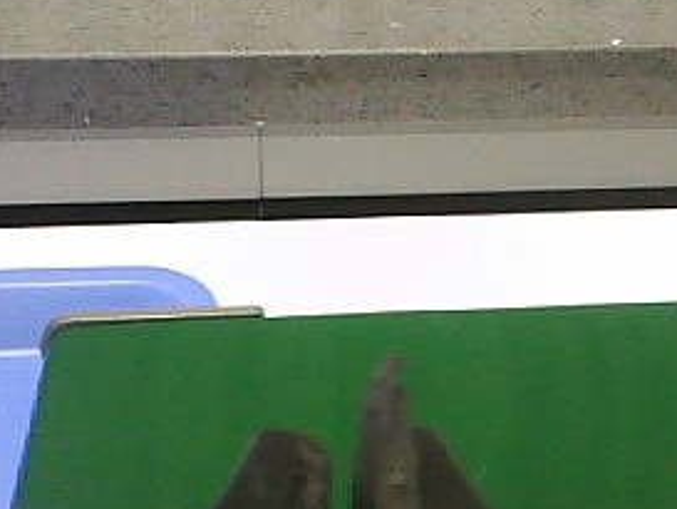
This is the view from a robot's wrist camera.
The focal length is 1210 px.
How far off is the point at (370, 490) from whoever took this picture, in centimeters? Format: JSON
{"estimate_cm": 10}

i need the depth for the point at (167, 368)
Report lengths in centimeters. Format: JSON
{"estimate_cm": 42}

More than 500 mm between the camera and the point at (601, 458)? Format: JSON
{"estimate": false}

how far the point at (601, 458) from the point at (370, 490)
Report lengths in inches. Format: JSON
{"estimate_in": 12}

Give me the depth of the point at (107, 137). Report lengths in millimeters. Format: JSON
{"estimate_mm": 611}

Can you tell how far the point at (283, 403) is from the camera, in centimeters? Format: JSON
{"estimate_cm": 41}

